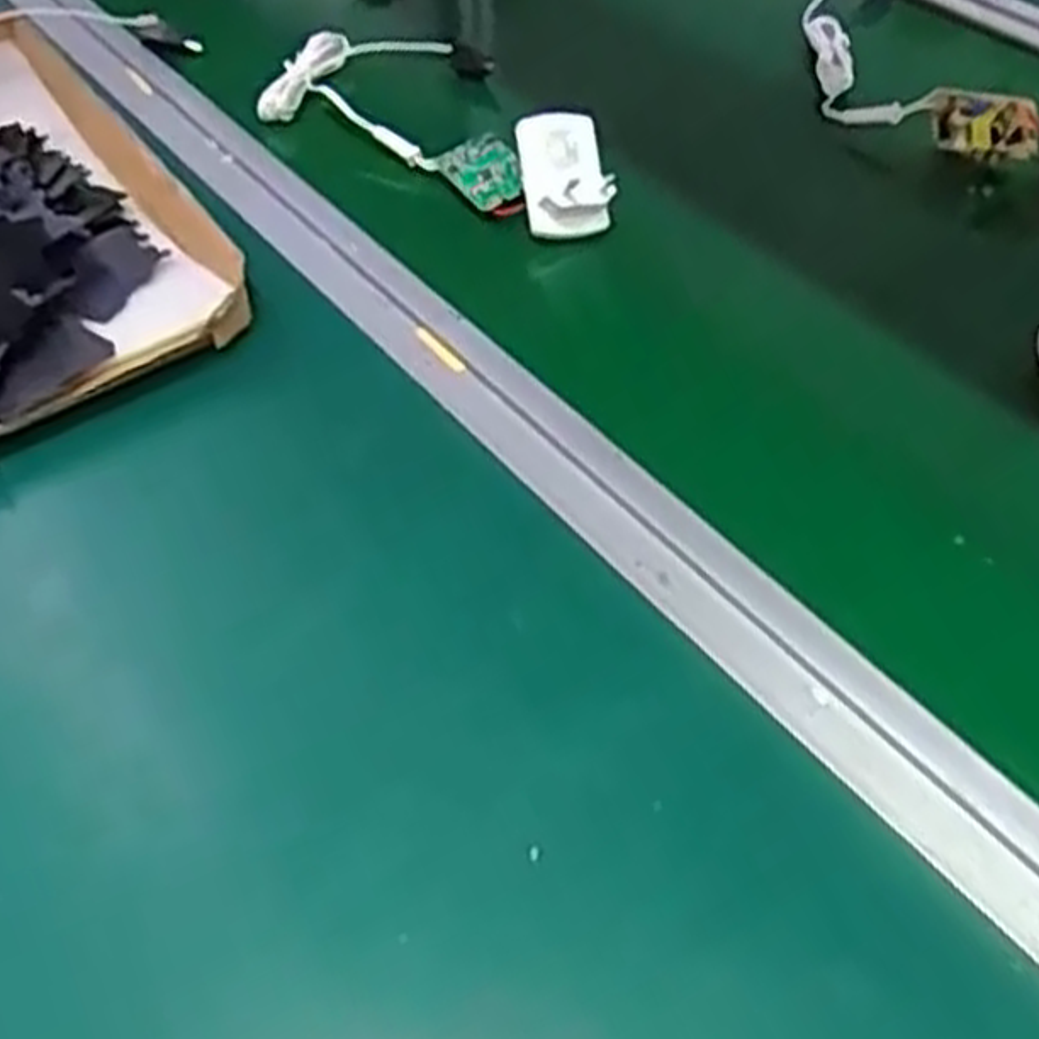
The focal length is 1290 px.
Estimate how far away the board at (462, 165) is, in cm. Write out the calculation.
Edges: (258, 95), (523, 204)
Physical size ≈ 15.7 cm
Size in pixels = √((523 − 258)² + (204 − 95)²) = 287 px
Depth = focal length × physical size ÷ size in pixels = 1290 × 15.7 ÷ 287 = 70.6 cm
